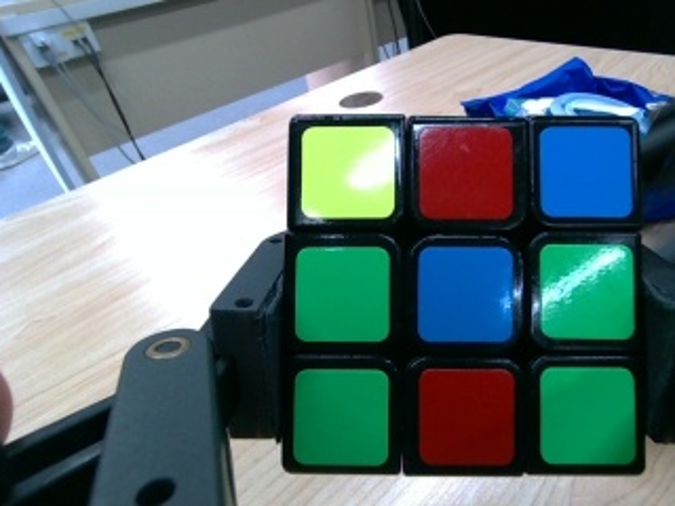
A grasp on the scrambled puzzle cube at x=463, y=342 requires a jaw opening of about 6.1 centimetres.
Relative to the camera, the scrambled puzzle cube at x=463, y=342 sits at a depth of 7.7 centimetres.
